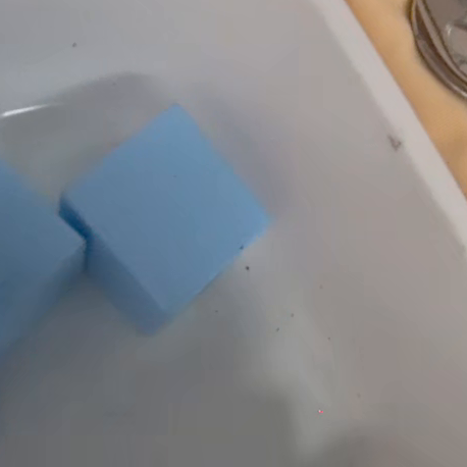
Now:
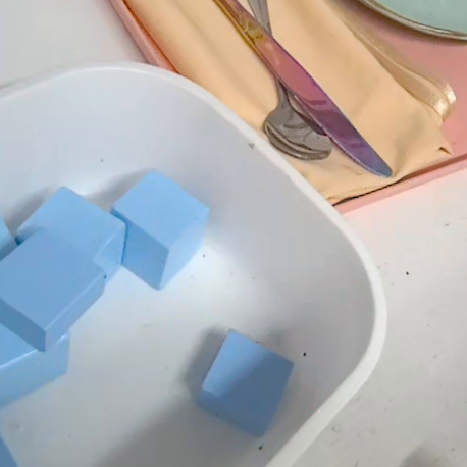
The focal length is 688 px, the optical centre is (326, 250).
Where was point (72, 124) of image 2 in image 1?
out of view
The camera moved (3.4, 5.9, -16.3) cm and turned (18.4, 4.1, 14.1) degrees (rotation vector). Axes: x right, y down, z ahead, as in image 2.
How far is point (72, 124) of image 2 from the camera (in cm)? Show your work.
Match in image 1: out of view, so can't triangulate
Depth ≈ 27.8 cm
